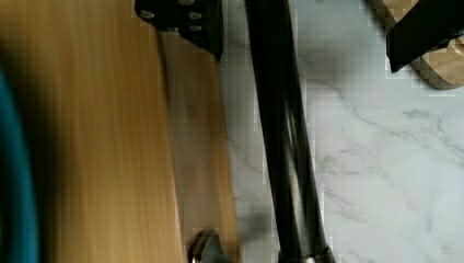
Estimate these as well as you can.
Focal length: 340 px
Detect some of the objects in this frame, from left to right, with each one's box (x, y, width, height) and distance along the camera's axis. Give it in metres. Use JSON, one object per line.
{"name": "blue curved object", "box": [0, 69, 38, 194], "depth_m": 0.105}
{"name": "round wooden board", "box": [367, 0, 97, 90], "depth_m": 0.219}

